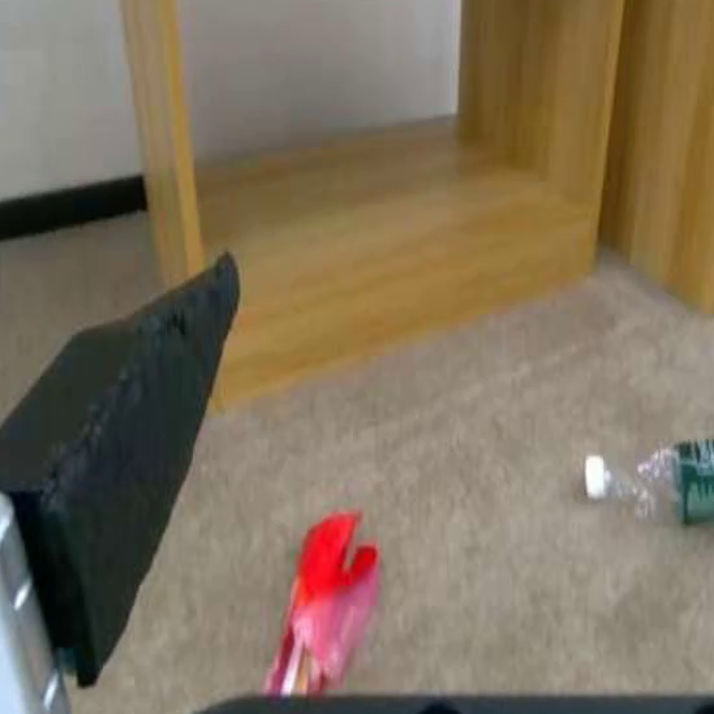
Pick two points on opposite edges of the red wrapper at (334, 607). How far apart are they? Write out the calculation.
Physical size: about 6.9 cm
Edges: (291, 597), (372, 617)
Size in pixels = sqrt((372 - 291)^2 + (617 - 597)^2) = 83 px
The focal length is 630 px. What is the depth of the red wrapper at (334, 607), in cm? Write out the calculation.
Distance = focal length * physical size / size in pixels = 630 * 6.9 / 83 = 52.4 cm
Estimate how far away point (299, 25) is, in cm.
112.5
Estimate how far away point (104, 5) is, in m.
0.97
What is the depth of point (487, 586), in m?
0.56
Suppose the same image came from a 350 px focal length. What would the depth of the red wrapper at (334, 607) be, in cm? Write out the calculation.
Distance = focal length * physical size / size in pixels = 350 * 6.9 / 83 = 29.1 cm
